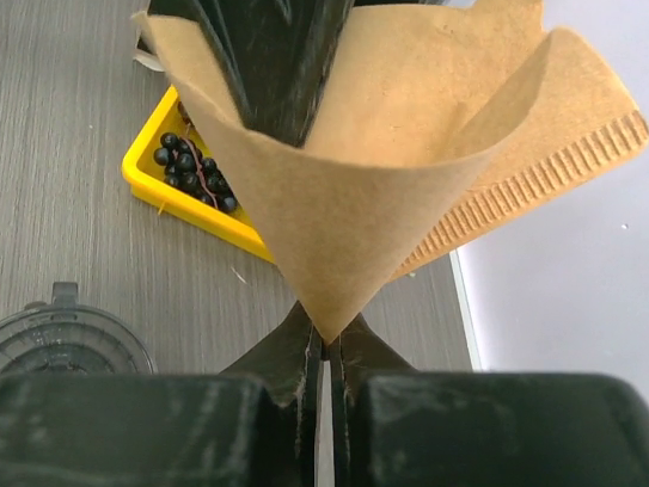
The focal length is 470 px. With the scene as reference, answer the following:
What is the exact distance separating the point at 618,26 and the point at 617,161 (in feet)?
1.886

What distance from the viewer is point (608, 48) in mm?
538

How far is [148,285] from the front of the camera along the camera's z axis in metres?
0.467

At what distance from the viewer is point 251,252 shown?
530 mm

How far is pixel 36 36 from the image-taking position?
19.74 inches

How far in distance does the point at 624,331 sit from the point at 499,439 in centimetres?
56.9

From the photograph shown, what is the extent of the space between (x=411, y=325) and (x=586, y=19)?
0.439 meters

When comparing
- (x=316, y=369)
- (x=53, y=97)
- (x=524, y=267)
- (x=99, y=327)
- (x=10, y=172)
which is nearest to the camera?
(x=316, y=369)

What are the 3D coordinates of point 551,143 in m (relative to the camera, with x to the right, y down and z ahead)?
(0.046, -0.020, 0.094)

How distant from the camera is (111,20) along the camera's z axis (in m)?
0.552

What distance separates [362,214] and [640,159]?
546mm

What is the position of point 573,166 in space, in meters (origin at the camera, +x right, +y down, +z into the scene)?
(0.050, -0.016, 0.093)

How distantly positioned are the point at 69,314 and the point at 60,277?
17.8 centimetres

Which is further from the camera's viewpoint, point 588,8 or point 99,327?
point 588,8

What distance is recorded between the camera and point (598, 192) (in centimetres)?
53.5

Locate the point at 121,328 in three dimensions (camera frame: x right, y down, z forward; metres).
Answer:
(-0.124, 0.052, 0.288)

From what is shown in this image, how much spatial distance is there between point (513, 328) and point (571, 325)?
0.276ft

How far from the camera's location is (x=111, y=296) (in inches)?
17.61

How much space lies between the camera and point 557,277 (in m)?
0.571

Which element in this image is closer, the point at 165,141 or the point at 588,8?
the point at 165,141

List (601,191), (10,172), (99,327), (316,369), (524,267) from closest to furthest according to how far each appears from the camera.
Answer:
(316,369) < (99,327) < (10,172) < (601,191) < (524,267)

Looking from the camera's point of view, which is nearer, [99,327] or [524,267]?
[99,327]

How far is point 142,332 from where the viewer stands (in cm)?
45.0
